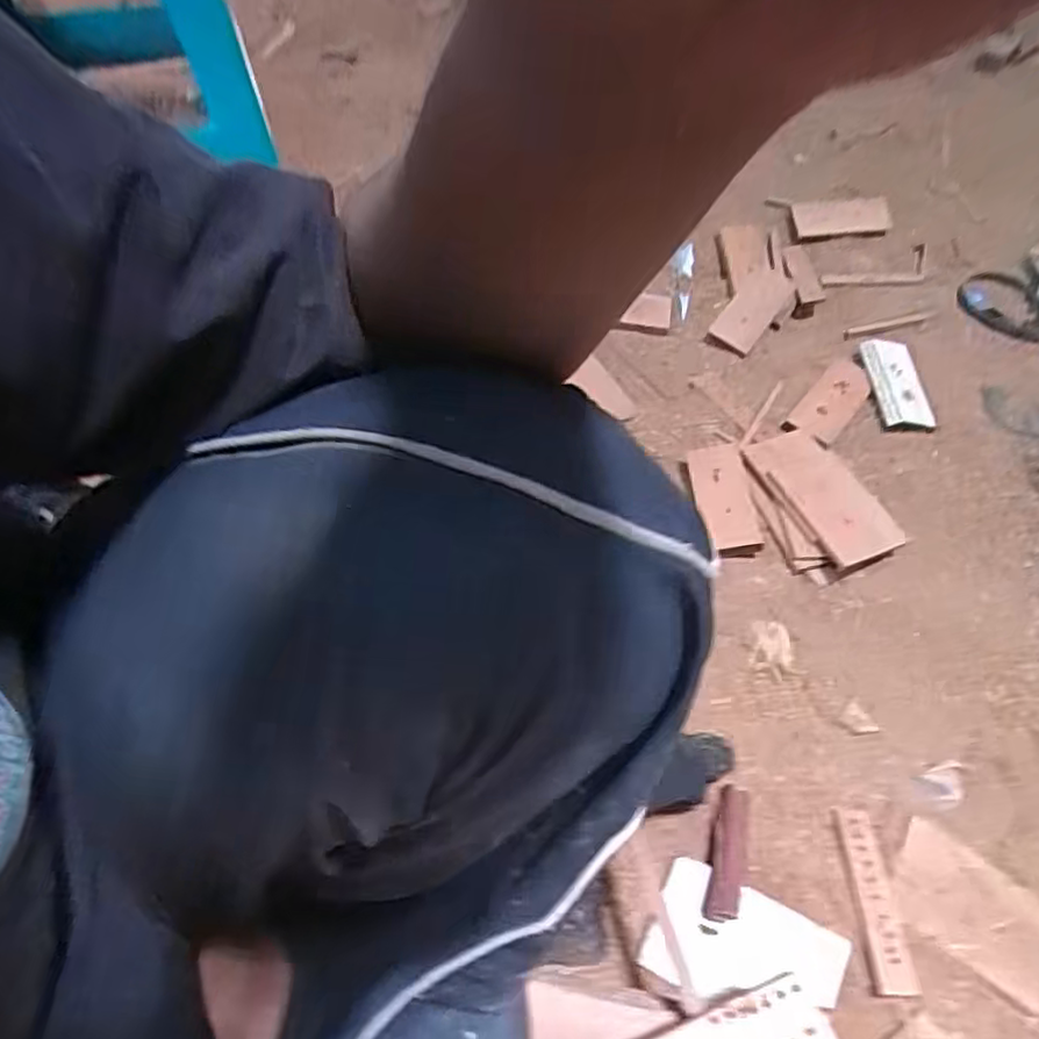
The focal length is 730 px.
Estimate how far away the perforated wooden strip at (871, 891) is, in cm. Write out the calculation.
Opposite edges: (853, 808), (899, 997)
Actual span ~ 14.7 cm
Span in the image = sqrt((899 - 853)**2 + (997 - 808)**2) = 195 px
Distance from the camera = focal length * actual span / span in the image = 730 * 14.7 / 195 = 55.0 cm
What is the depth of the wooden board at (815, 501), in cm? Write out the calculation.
Opposite edges: (771, 437), (877, 558)
Actual span ~ 16.6 cm
Span in the image = sqrt((877 - 771)**2 + (558 - 437)**2) = 161 px
Distance from the camera = focal length * actual span / span in the image = 730 * 16.6 / 161 = 75.3 cm
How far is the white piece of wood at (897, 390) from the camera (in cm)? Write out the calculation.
Opposite edges: (879, 338), (911, 429)
Actual span ~ 11.0 cm
Span in the image = sqrt((911 - 879)**2 + (429 - 338)**2) = 96 px
Distance from the camera = focal length * actual span / span in the image = 730 * 11.0 / 96 = 83.6 cm
